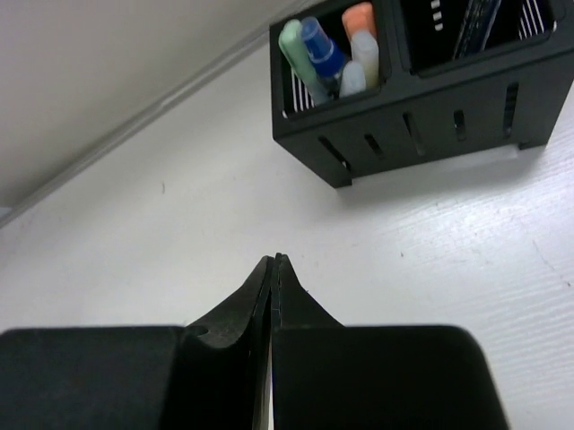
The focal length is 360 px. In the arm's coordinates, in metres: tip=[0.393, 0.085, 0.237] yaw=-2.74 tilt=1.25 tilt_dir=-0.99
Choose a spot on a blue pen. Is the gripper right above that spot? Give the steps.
Blue pen: pixel (327, 58)
Spot straight below the gripper: (395, 302)
Gap right in the image ≈ 0.004 m
Gap up in the image ≈ 0.159 m
Image right, in the arm's axes = (cos(yaw), sin(yaw)) = (cos(-2.74), sin(-2.74)) = (-0.920, -0.391)
Image up, in the arm's axes = (-sin(yaw), cos(yaw)) = (0.391, -0.920)
Move = gap right · image right + gap up · image up = 0.004 · (-0.920, -0.391) + 0.159 · (0.391, -0.920) = (0.058, -0.148) m
Target = tip + move = (0.393, 0.085) + (0.058, -0.148) = (0.451, -0.063) m
Length of the move = √(0.058² + (-0.148)²) = 0.159 m
Lined up (within 0.02 m)? 0.159 ≥ 0.02, so no
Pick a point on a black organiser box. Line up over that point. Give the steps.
Black organiser box: pixel (439, 107)
Spot straight below the gripper: (395, 302)
Gap right in the image ≈ 0.069 m
Gap up in the image ≈ 0.111 m
Image right, in the arm's axes = (cos(yaw), sin(yaw)) = (cos(-2.74), sin(-2.74)) = (-0.920, -0.391)
Image up, in the arm's axes = (-sin(yaw), cos(yaw)) = (0.391, -0.920)
Move = gap right · image right + gap up · image up = 0.069 · (-0.920, -0.391) + 0.111 · (0.391, -0.920) = (-0.020, -0.129) m
Target = tip + move = (0.393, 0.085) + (-0.020, -0.129) = (0.373, -0.044) m
Length of the move = √((-0.020)² + (-0.129)²) = 0.131 m
Already lined up (within 0.02 m)? 0.131 ≥ 0.02, so no
